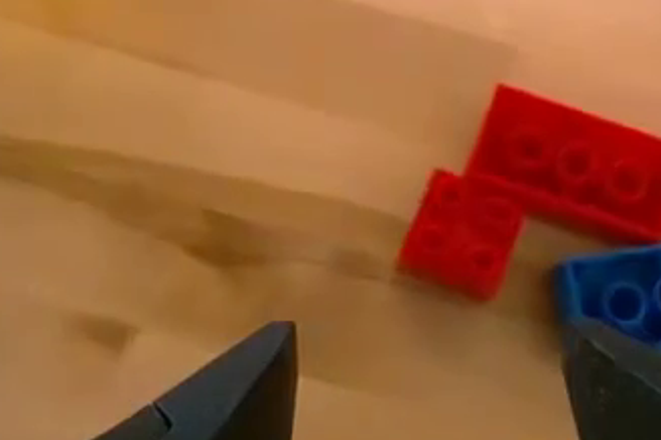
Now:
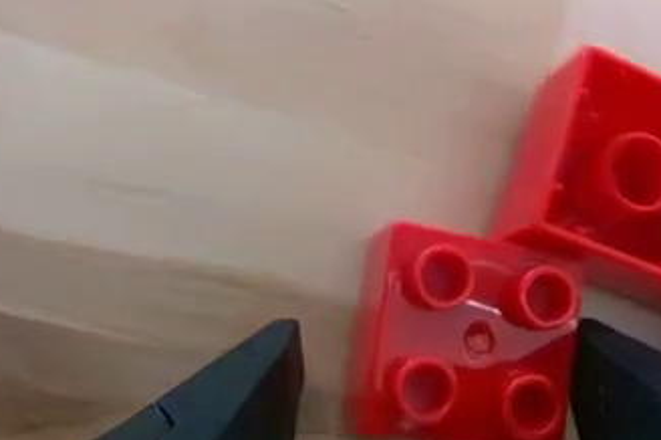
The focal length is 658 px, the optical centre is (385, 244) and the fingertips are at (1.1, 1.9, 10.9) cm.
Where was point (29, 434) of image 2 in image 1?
[233, 266]
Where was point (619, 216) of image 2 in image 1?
[519, 168]
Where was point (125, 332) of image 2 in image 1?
[280, 224]
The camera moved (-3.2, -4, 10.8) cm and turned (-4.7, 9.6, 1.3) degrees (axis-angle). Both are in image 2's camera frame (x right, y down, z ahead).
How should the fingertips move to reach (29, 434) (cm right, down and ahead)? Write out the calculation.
Same point in image 1: (233, 266)
Lens distortion: small
Corrected for the turn = (233, 266) rotated by (4.7, -9.6, -1.3) degrees = (111, 217)
Parallax in y = 217 - 434 = -217 px
Pixels from centre = 217 - 244 = -27 px
Depth = (focal length * move down - pixels from centre * move ahead) / parallax = (658 * (-4) - (-27) * 10.8) / (-217) = (-2632 - (-291.6)) / (-217) = -2340.4 / (-217) = 10.8 cm
Right of the camera = (x - centre x) * depth / focal length = (29 - 385) * 10.8 / 658 = -5.8 cm
Down from the camera = (y - centre y) * depth / focal length = (434 - 244) * 10.8 / 658 = 3.1 cm
From the fingertips = (right, down, depth) - fingertips = (-5.8, 3.1, 10.8) - (1.1, 1.9, 10.9) = (-6.9, 1.2, -0.1) cm
If I closed now, would that point be between the fingertips? no
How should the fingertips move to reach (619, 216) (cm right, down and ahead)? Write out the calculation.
Same point in image 1: (519, 168)
Lens distortion: small
Corrected for the turn = (519, 168) rotated by (4.7, -9.6, -1.3) degrees = (406, 113)
Parallax in x = 406 - 619 = -213 px
Pixels from centre = 406 - 385 = 21 px
Depth = (focal length * move right - pixels from centre * move ahead) / parallax = (658 * (-3.2) - 21 * 10.8) / (-213) = (-2105.6 - 226.8) / (-213) = -2332.4 / (-213) = 11.0 cm
Right of the camera = (x - centre x) * depth / focal length = (619 - 385) * 11.0 / 658 = 3.9 cm
Down from the camera = (y - centre y) * depth / focal length = (216 - 244) * 11.0 / 658 = -0.5 cm
From the fingertips = (right, down, depth) - fingertips = (3.9, -0.5, 11.0) - (1.1, 1.9, 10.9) = (2.8, -2.4, 0.1) cm
If I closed now, would that point be between the fingertips? no
